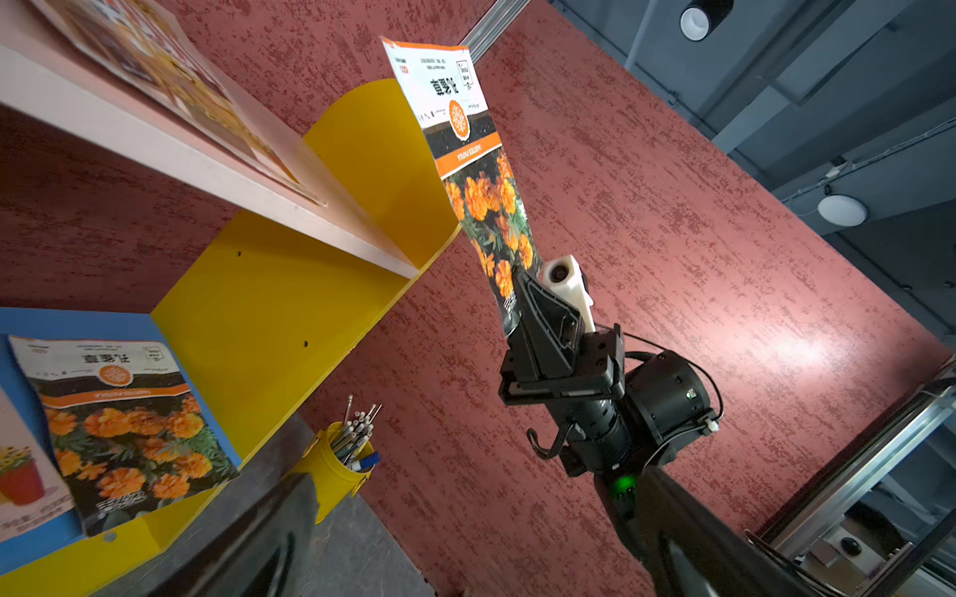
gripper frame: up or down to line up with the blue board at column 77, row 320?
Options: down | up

down

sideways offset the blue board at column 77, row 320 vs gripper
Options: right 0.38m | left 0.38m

left 0.38m

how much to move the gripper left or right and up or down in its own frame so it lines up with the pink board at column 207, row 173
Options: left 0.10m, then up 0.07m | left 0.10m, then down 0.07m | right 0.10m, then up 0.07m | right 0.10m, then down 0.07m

left 0.10m, then up 0.07m

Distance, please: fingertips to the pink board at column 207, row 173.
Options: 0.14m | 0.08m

0.14m

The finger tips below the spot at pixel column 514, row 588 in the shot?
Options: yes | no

no

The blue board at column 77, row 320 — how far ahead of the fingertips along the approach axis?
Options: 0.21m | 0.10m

0.21m

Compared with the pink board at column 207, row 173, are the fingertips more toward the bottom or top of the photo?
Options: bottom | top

bottom

